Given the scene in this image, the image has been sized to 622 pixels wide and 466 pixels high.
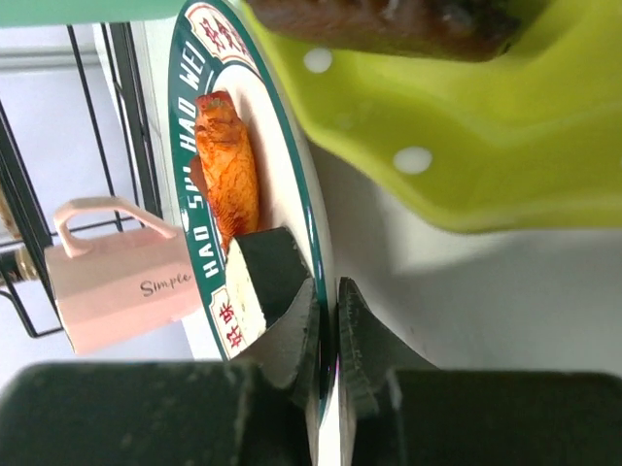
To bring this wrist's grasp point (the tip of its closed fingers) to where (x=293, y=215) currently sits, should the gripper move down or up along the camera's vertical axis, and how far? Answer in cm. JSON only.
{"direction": "up", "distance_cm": 2.6}

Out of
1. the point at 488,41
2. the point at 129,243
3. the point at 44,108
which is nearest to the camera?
the point at 488,41

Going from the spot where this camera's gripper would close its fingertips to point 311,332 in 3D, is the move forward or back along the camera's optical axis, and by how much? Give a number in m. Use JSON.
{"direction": "back", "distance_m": 0.053}

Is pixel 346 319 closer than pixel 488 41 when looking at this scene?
No

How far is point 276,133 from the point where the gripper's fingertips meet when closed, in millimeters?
66

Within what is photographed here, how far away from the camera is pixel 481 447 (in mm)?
29

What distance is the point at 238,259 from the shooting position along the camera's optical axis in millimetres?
172

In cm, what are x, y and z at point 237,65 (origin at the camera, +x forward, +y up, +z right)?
(17.9, 7.1, -3.1)

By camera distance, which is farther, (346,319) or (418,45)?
(346,319)

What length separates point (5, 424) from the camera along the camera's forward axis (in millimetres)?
33

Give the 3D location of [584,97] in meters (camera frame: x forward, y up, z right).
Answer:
(0.066, 0.022, 0.045)

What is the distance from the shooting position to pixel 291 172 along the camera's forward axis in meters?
0.165

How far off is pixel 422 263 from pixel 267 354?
58 mm

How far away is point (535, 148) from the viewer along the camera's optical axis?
0.072 meters

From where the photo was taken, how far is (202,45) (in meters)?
0.192

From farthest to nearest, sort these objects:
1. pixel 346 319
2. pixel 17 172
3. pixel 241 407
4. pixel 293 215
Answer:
pixel 17 172 → pixel 293 215 → pixel 346 319 → pixel 241 407

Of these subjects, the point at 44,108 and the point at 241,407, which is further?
the point at 44,108

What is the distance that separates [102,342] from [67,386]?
11.96 inches

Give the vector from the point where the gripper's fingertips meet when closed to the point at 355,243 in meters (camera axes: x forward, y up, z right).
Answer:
(0.002, 0.015, 0.008)

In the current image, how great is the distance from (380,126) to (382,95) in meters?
0.012

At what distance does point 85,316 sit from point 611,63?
0.998 ft

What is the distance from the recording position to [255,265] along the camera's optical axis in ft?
0.536

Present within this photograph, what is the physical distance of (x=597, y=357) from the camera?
0.080 metres

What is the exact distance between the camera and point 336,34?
0.086 m

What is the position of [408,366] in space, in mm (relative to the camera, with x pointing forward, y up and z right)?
(75, -24, 18)

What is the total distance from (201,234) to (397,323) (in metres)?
0.167

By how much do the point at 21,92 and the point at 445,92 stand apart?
88.8 centimetres
